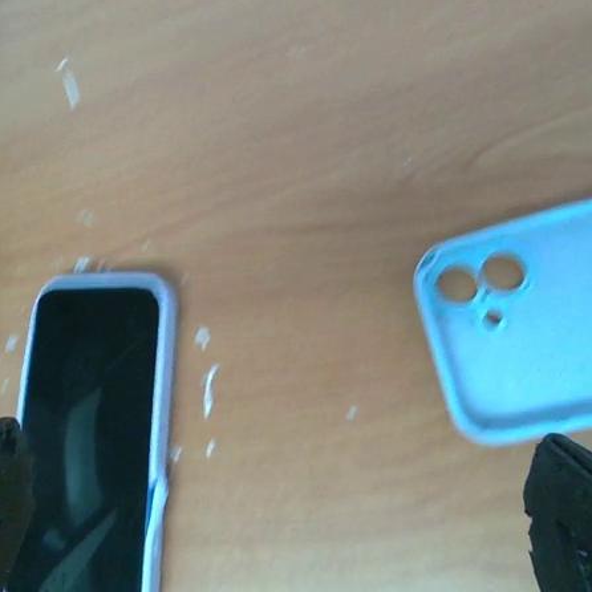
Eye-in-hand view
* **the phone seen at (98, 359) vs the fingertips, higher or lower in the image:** Higher.
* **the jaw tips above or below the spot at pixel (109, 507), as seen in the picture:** Above.
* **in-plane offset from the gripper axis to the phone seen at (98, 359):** 8.4 centimetres to the left / 7.3 centimetres down.
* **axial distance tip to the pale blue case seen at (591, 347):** 8.4 centimetres.
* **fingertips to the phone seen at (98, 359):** 16.4 centimetres.
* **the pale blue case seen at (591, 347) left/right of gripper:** Right.
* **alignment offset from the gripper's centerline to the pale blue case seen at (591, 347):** 11.2 centimetres to the right / 3.7 centimetres down.
